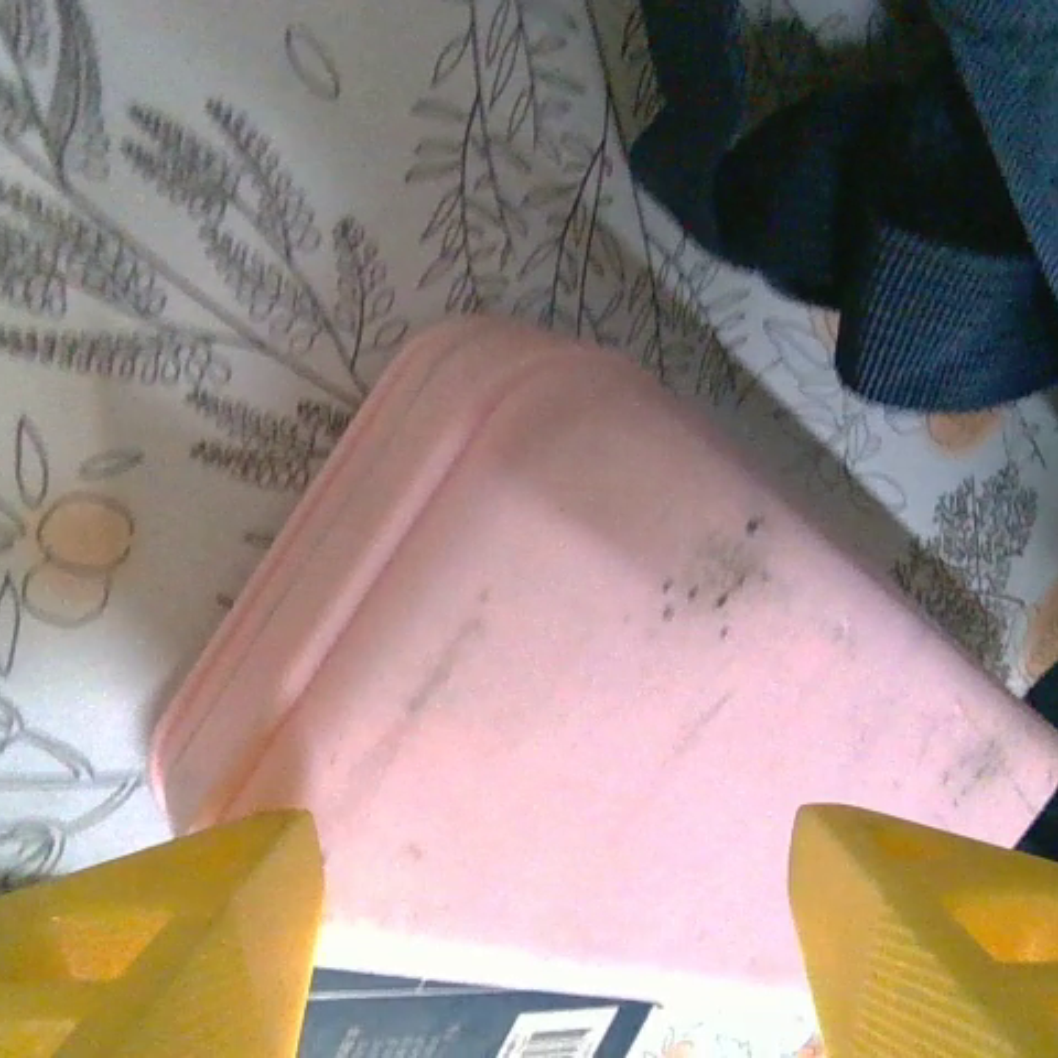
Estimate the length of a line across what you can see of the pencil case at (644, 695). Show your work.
Actual size ≈ 7.8 cm
Edge pixels: (480, 947), (779, 489)
Apparent size = √((779 - 480)² + (947 - 489)²) = 547 px
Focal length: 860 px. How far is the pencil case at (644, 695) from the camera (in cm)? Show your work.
Depth = focal length × actual size / apparent size = 860 × 7.8 / 547 = 12.3 cm
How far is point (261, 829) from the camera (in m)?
0.083
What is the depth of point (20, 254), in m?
0.090
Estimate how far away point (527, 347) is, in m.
0.099
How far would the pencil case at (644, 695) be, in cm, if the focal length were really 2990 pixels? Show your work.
Depth = focal length × actual size / apparent size = 2990 × 7.8 / 547 = 42.6 cm
